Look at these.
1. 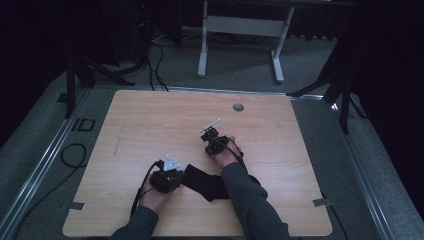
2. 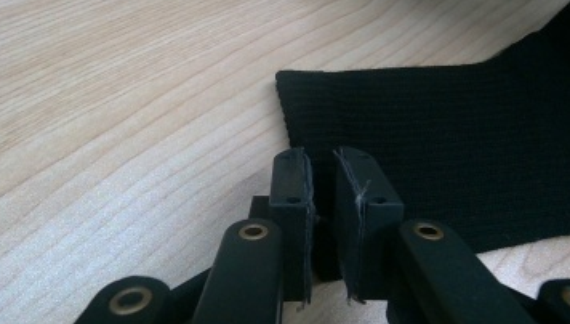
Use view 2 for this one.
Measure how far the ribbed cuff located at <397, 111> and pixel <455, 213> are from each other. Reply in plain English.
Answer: The distance from the ribbed cuff located at <397, 111> to pixel <455, 213> is 2 inches.
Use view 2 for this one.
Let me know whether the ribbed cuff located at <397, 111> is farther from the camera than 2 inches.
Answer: yes
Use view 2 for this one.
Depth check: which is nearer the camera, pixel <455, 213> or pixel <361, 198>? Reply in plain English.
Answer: Between pixel <455, 213> and pixel <361, 198>, the one closer to the camera is pixel <361, 198>.
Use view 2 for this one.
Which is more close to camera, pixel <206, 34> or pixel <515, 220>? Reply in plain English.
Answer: Looking at pixel <206, 34> and pixel <515, 220>, the camera sits closer to pixel <515, 220>.
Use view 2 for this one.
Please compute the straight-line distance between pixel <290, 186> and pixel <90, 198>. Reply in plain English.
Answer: Going straight from pixel <290, 186> to pixel <90, 198> covers 3 inches.
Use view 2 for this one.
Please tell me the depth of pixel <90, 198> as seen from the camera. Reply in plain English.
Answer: In camera coordinates, pixel <90, 198> has a depth of 4 inches.
